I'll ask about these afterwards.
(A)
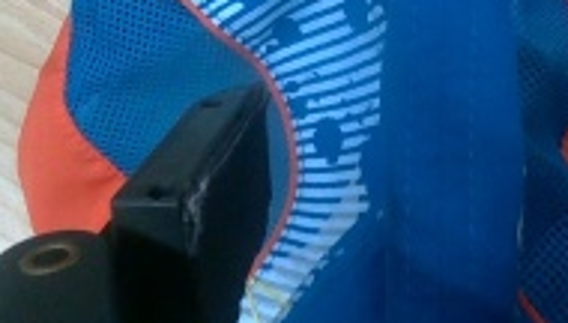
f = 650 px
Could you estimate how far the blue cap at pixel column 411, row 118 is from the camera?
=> Its depth is about 102 mm.
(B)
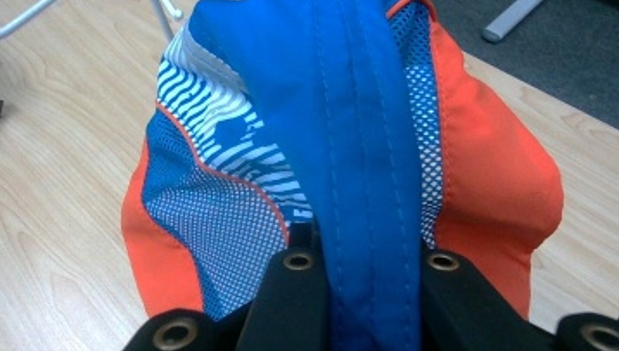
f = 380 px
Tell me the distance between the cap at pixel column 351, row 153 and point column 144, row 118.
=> Around 390 mm, point to point.
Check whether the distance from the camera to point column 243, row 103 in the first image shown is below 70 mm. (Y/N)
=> N.
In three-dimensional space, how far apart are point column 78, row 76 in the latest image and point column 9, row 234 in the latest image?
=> My estimate is 203 mm.
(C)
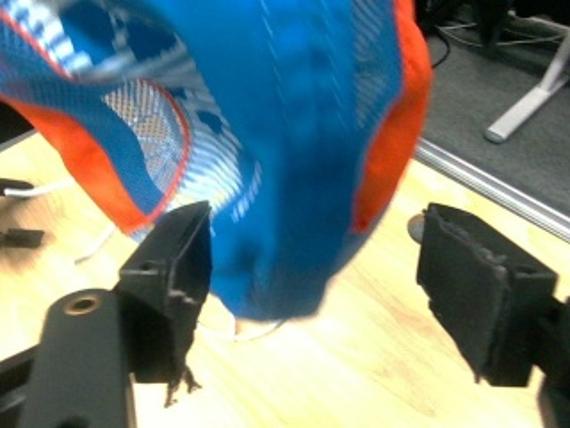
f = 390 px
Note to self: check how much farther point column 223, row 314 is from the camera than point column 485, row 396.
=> Point column 223, row 314 sits 61 mm further back.
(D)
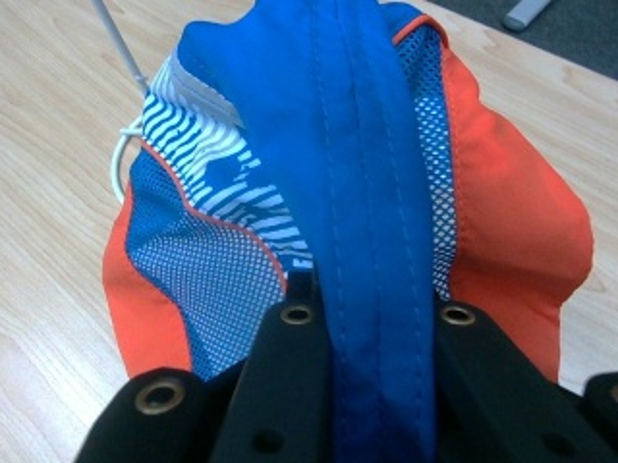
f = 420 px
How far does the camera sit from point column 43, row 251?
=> Roughly 317 mm from the viewpoint.
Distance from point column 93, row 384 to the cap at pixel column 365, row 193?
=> Roughly 265 mm in a straight line.
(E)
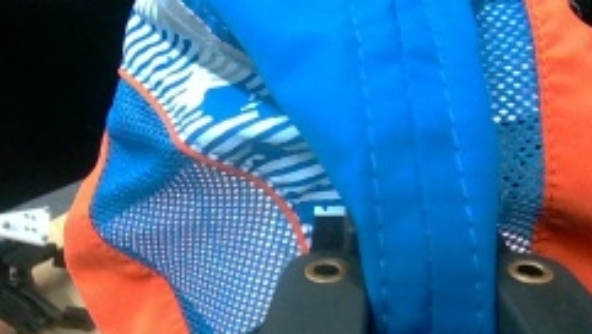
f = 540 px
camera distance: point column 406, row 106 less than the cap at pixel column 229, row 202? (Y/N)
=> Y.
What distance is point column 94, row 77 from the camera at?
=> It's about 1454 mm away.
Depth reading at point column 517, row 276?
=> Roughly 74 mm from the viewpoint.
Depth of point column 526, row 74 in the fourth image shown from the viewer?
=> Looks like 368 mm.
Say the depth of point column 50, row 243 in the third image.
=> It's roughly 475 mm from the lens.
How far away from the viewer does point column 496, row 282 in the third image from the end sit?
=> 71 mm or so.
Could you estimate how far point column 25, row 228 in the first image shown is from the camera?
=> Close to 214 mm.
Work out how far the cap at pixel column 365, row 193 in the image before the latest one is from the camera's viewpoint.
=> The depth is 80 mm.
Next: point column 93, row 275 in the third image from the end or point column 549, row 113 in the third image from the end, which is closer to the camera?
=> That would be point column 93, row 275 in the third image from the end.
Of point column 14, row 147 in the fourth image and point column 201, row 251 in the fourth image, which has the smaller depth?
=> Going with point column 201, row 251 in the fourth image.
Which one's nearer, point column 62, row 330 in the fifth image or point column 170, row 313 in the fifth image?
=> The nearer one is point column 170, row 313 in the fifth image.
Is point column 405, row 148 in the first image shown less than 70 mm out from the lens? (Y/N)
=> N.
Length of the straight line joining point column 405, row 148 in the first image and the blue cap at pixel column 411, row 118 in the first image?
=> Somewhere around 5 mm.
